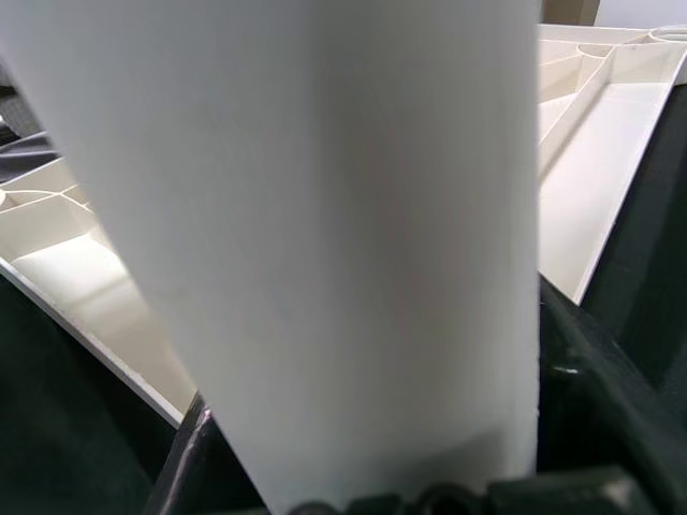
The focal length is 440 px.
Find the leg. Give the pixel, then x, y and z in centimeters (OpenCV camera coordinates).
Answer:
[334, 237], at (-0.1, -0.2, 5.0)

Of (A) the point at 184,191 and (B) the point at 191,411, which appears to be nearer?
(A) the point at 184,191

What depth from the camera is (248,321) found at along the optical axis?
0.181 feet

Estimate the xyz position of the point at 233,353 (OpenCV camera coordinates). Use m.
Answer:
(-0.015, 0.014, 0.058)

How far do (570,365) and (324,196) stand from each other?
4.4cm

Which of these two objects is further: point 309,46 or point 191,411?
point 191,411

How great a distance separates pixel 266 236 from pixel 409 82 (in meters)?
0.023

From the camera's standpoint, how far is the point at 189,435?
0.215 ft

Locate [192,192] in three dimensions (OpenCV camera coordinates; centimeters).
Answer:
(-1.7, -0.7, 4.8)

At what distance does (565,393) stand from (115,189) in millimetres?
66

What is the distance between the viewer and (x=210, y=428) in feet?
0.214

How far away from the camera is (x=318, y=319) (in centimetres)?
5.4

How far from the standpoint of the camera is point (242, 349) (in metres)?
0.058

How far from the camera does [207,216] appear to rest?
0.161 feet

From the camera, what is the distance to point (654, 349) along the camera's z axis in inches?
8.36

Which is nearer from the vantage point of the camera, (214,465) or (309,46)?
(309,46)

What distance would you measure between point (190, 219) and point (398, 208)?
0.024 m

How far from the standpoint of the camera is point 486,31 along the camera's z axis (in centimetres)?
4.5
